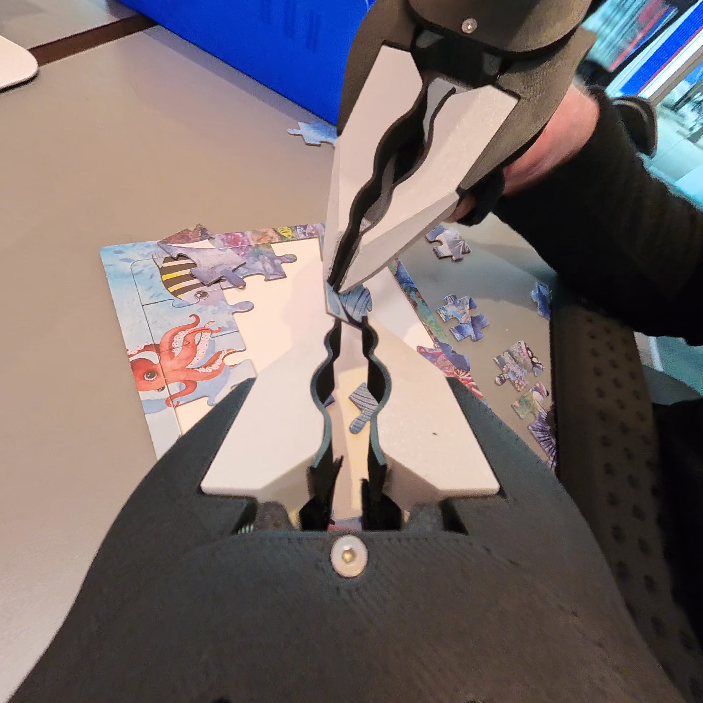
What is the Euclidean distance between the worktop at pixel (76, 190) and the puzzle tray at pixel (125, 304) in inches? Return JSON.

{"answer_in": 3.8}

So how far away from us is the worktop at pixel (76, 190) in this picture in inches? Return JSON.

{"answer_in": 7.9}

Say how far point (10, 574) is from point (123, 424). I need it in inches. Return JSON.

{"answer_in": 2.6}

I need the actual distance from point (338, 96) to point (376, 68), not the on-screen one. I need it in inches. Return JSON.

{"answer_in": 8.9}

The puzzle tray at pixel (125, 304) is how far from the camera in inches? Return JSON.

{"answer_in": 7.0}

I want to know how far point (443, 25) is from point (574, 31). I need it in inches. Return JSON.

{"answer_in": 1.9}

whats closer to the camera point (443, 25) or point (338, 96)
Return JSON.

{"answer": "point (443, 25)"}

